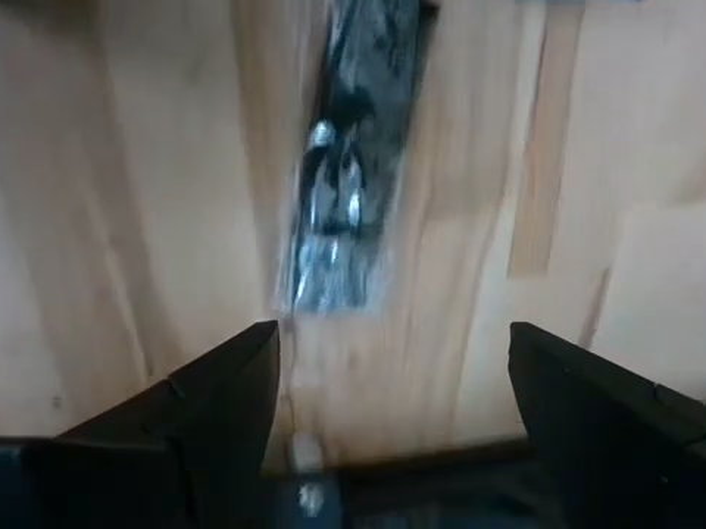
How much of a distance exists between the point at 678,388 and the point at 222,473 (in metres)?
0.224

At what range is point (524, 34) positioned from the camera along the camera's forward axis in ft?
0.442

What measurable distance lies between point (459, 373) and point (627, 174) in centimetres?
9.3

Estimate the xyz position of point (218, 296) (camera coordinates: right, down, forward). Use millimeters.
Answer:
(-42, 10, 150)

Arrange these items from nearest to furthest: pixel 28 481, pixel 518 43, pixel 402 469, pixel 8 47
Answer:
pixel 28 481
pixel 8 47
pixel 518 43
pixel 402 469

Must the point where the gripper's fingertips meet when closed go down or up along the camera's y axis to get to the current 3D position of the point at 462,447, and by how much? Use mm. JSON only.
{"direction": "down", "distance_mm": 58}

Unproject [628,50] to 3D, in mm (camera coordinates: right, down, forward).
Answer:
(83, -64, 143)

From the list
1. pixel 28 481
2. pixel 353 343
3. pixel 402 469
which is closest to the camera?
pixel 28 481

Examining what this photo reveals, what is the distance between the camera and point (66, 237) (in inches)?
5.24

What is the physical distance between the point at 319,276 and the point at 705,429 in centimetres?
11.0

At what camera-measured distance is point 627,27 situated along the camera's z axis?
14.0 cm

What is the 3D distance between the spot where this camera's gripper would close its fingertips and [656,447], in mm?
56

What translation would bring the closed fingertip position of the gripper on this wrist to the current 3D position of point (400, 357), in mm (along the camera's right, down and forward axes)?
(7, 14, 66)

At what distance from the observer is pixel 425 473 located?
0.196 metres

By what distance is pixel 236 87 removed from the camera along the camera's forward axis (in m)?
0.125

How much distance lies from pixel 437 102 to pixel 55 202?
0.360ft

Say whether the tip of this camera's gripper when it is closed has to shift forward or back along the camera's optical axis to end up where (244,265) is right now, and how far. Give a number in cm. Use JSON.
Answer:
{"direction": "forward", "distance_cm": 3.8}

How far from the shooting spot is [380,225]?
0.150m

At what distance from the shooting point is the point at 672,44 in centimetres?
14.5

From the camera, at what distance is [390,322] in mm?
168

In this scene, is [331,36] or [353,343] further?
[353,343]

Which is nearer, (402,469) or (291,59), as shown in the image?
(291,59)

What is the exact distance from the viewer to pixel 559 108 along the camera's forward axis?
0.479 ft

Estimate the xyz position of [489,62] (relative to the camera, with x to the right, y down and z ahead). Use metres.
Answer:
(0.039, -0.058, 0.136)

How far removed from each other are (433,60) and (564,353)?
0.088m

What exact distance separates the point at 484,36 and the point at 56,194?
12.5 cm

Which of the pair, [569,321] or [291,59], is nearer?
[291,59]
